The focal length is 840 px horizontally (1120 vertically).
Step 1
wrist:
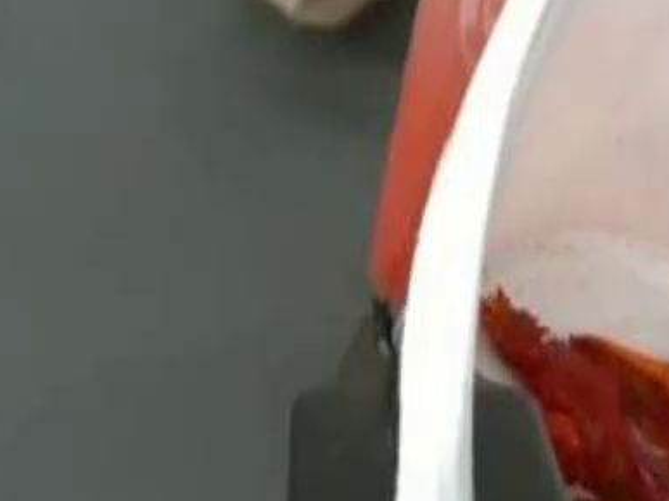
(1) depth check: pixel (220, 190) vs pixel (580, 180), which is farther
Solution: Pixel (220, 190).
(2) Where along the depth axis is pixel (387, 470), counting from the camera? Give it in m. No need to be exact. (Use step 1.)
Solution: 0.11 m.
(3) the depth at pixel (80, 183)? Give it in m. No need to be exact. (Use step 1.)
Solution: 0.36 m.
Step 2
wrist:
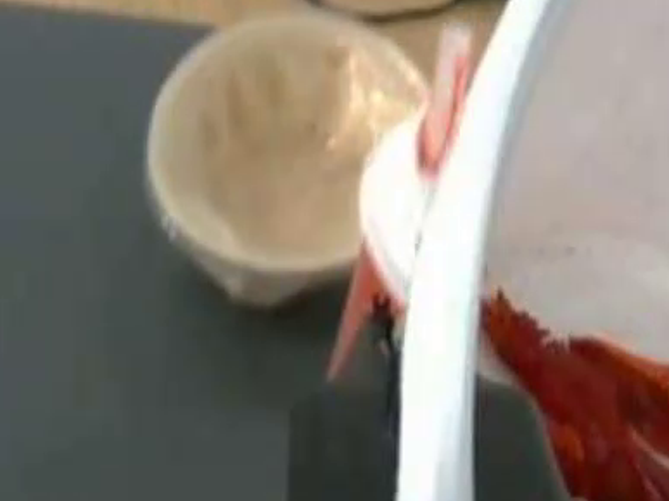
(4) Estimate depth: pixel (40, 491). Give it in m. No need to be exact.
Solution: 0.40 m.
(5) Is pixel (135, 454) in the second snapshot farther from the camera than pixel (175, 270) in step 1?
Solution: Yep.
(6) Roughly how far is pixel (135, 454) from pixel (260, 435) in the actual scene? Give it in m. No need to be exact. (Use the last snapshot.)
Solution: 0.07 m.
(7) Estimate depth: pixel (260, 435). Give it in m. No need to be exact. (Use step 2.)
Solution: 0.46 m.
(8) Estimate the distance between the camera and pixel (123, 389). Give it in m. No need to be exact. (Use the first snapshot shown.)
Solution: 0.32 m.
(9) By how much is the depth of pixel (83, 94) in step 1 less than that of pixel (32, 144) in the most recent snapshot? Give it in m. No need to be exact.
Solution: 0.13 m.
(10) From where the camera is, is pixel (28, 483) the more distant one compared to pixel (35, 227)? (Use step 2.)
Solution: Nope.
